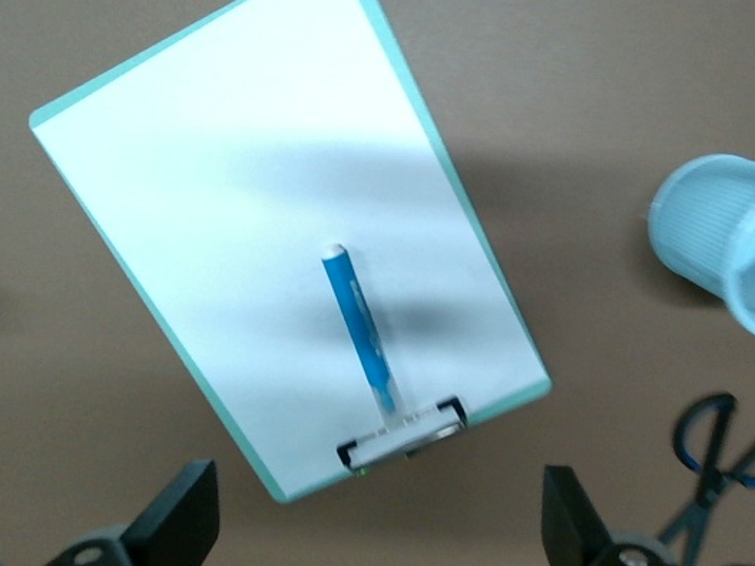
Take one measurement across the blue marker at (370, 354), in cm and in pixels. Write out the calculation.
Actual span ~ 12.5 cm
Endpoints: (330, 246), (393, 414)
Apparent span = sqrt((393 - 330)**2 + (414 - 246)**2) = 179 px
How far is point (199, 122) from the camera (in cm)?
33.4
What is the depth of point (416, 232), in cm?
35.5
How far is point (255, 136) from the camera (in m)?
0.34
